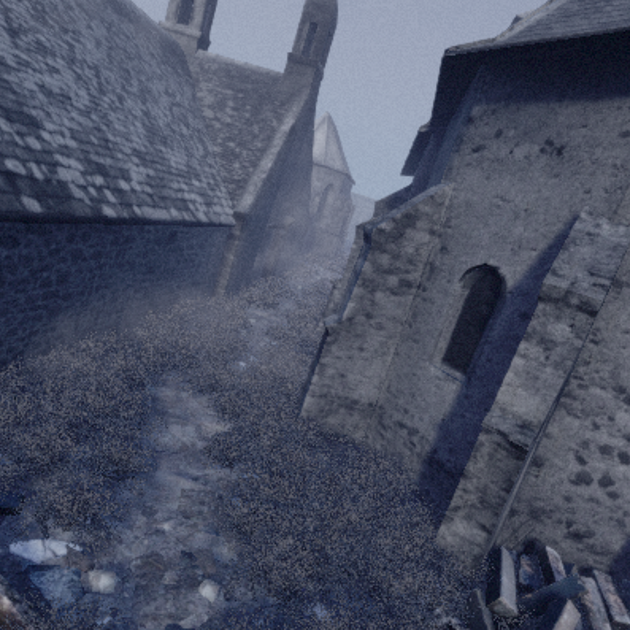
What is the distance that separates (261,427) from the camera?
8.42 metres

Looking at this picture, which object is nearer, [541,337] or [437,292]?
[541,337]

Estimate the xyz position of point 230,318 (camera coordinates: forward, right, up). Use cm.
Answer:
(1493, -251, -11)

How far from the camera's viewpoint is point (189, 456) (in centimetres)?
769

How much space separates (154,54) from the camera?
1781cm

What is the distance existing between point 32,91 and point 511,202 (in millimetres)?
8355

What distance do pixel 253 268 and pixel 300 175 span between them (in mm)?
6292

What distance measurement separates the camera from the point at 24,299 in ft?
25.8

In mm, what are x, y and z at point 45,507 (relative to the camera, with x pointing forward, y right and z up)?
(5378, -2931, -2086)

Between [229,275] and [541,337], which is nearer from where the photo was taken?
[541,337]

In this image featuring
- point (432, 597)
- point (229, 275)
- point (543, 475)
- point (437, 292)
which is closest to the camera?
point (432, 597)

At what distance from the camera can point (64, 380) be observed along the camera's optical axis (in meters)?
7.74

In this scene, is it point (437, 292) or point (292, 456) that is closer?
point (292, 456)

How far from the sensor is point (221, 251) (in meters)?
16.8

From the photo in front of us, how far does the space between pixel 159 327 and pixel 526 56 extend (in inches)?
363

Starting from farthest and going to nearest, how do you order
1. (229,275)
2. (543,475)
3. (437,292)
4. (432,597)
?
(229,275) → (437,292) → (543,475) → (432,597)

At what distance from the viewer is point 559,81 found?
770 cm

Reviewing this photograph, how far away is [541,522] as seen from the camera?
751 cm

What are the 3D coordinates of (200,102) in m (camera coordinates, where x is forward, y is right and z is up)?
(20.52, -4.65, 8.56)

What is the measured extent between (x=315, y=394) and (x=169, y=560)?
453 cm

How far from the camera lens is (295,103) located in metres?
20.9

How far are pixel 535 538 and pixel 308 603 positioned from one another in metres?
4.05

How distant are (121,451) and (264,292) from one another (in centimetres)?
1467
